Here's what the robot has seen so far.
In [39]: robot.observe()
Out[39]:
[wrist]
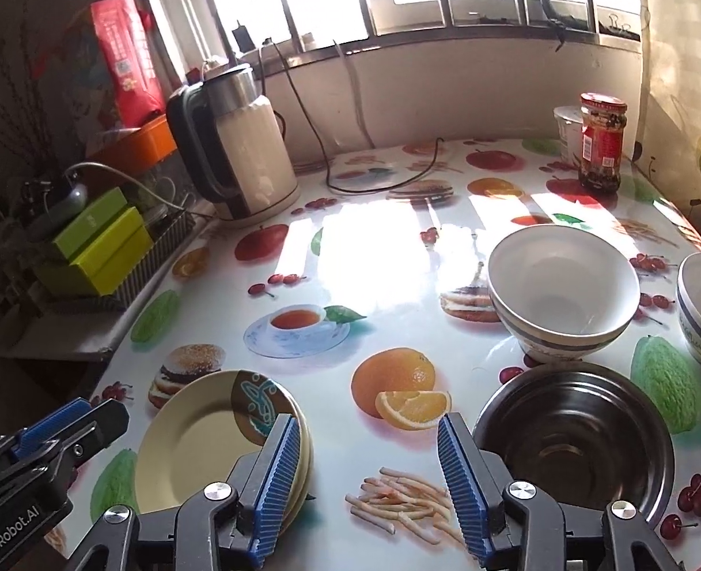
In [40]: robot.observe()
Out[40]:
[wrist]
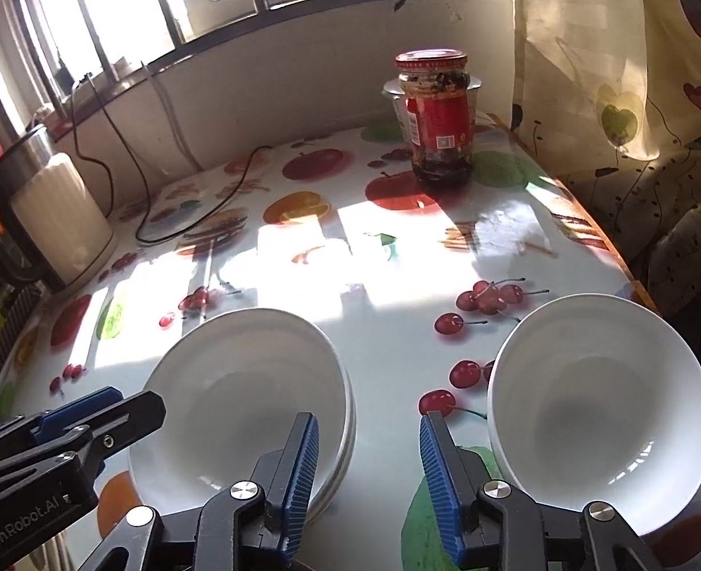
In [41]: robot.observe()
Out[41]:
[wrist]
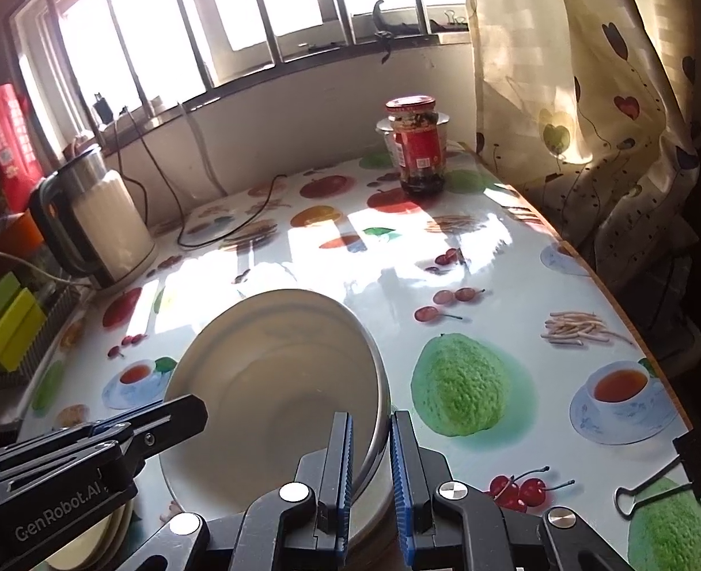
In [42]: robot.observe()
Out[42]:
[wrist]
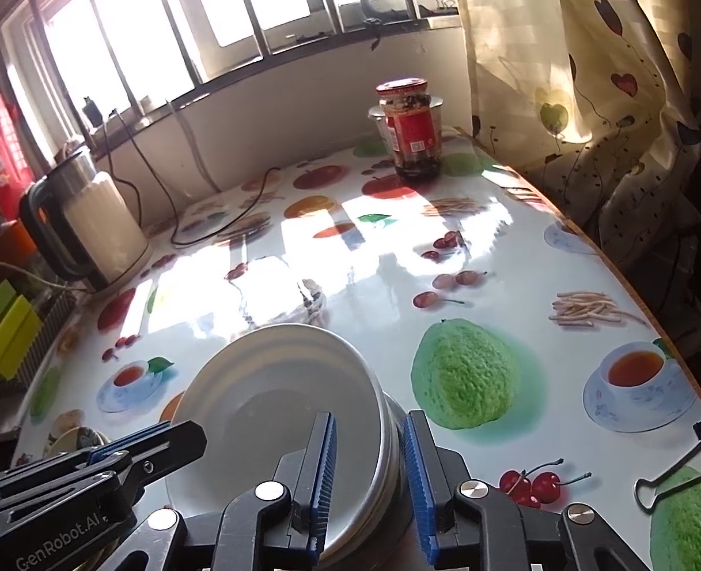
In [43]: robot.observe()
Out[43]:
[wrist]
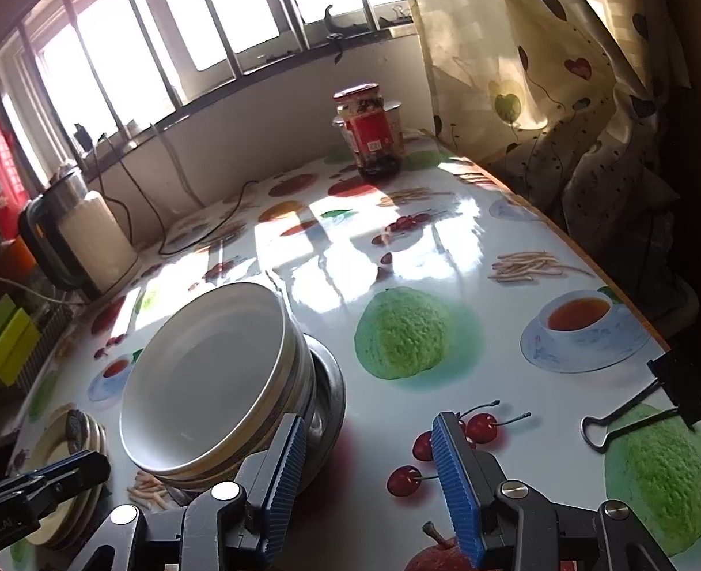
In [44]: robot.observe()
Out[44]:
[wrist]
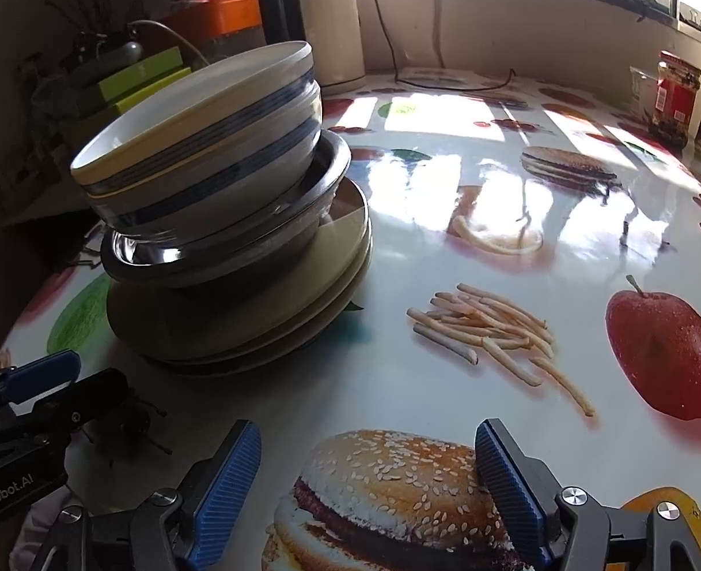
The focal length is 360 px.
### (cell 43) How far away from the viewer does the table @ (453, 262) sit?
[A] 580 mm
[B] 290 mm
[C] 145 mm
[B] 290 mm

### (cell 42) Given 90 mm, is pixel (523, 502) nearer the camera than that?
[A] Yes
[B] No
[B] No

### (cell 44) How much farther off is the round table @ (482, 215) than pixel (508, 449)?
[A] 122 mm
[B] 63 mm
[A] 122 mm

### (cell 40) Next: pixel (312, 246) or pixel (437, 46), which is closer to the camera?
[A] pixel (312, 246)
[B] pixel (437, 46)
[A] pixel (312, 246)

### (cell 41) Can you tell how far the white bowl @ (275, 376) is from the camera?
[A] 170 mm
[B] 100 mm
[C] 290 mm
[A] 170 mm

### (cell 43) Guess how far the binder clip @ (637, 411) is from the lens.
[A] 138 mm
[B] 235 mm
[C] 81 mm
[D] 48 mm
[A] 138 mm

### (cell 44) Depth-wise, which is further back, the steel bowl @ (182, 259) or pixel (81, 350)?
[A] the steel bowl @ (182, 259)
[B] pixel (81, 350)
[B] pixel (81, 350)

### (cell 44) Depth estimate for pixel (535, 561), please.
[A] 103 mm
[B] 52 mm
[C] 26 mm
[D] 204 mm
[B] 52 mm

